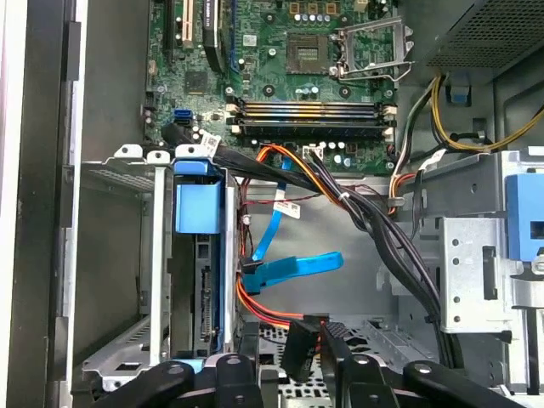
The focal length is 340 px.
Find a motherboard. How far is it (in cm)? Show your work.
Pixel: (244, 71)
Edges: (146, 87), (394, 87)
Span in pixels = 394 - 146 = 248 px
Actual span ≈ 24.3 cm
Distance from the camera = focal length · actual span / span in pixels = 340 · 24.3 / 248 = 33.3 cm
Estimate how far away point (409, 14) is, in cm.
31.4
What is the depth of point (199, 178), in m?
0.188
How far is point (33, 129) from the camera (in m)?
0.165
